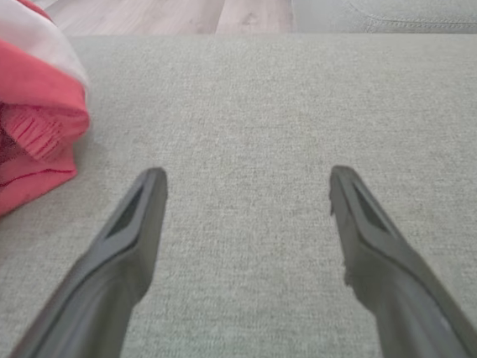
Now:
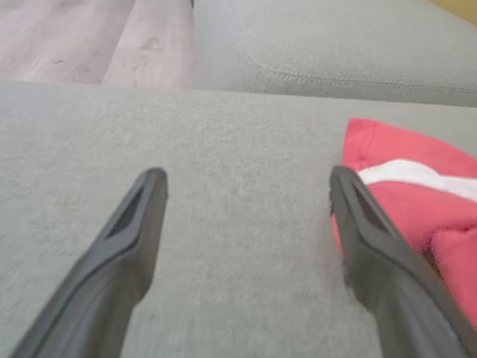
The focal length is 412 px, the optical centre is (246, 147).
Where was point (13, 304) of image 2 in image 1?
[220, 154]
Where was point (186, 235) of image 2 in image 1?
[335, 118]
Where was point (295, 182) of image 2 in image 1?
[420, 85]
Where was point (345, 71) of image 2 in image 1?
[454, 15]
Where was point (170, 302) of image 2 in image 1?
[331, 155]
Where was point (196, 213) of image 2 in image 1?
[339, 105]
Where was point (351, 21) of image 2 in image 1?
out of view
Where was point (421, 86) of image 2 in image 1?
out of view
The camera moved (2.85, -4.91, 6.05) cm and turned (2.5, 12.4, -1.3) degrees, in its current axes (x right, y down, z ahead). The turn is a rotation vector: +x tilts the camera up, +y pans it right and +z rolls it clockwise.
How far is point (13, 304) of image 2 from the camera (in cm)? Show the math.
Match in image 1: (220, 154)
Lens distortion: too large to triangulate
Estimated depth ≈ 16.0 cm
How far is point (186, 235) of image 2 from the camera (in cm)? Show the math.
Match in image 1: (335, 118)
Lens distortion: small
With the camera's turn undone = (335, 118) rotated by (-2.5, -12.4, 1.3) degrees = (245, 138)
Disparity in y = 138 - 235 = -97 px
Pixels from centre = 138 - 147 = -9 px
Depth = (focal length · move down - pixels from centre · move ahead) / disparity = (412 · (-4.91) - (-9) · 6.05) / (-97) = (-2022.92 - (-54.45)) / (-97) = -1968.47 / (-97) = 20.3 cm
